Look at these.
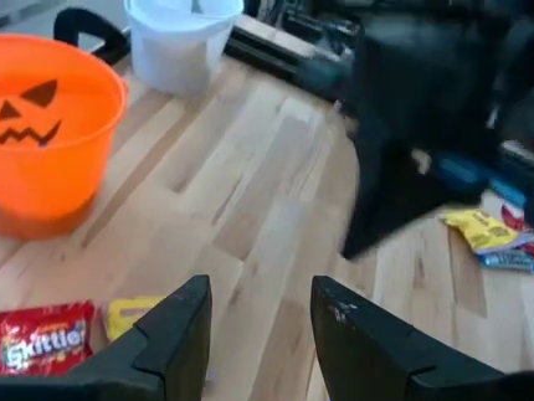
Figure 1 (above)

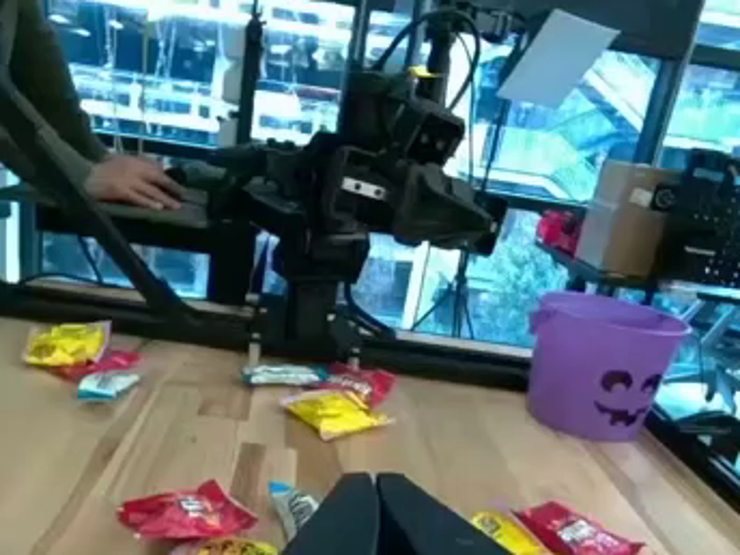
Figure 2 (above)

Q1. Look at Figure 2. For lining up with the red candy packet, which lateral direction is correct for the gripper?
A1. Left.

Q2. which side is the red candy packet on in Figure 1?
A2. Left.

